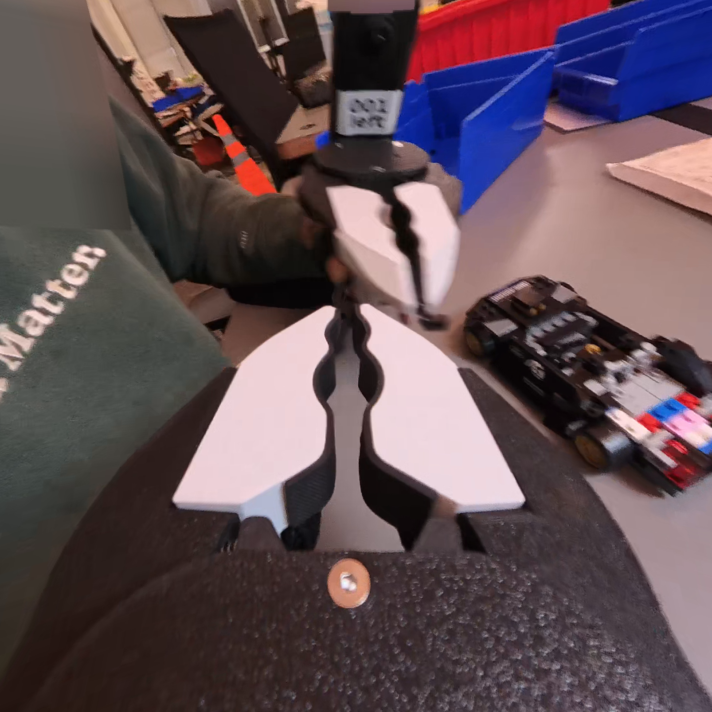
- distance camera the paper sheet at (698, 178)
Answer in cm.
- 34.0 cm
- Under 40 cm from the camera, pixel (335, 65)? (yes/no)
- yes
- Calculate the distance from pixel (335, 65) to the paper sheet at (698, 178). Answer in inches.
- 14.7 in
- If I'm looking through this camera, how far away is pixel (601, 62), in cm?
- 57.1 cm
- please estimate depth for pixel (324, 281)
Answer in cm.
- 35.6 cm
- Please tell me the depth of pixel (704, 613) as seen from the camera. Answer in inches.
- 5.9 in
